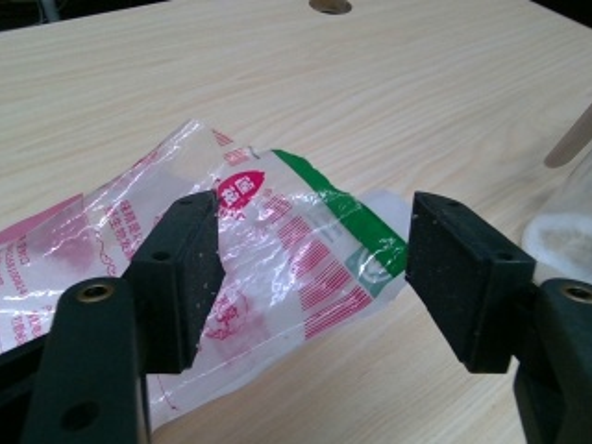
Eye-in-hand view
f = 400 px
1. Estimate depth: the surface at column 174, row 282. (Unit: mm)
I'd estimate 74 millimeters.
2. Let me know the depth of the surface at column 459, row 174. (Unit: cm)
Close to 29.0 centimeters.
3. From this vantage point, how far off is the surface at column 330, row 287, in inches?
5.7 inches from the camera.
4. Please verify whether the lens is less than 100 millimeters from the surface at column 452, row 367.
No
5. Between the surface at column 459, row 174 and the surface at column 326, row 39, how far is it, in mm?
204 millimeters or so.
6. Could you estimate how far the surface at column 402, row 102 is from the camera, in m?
0.342 meters, roughly.
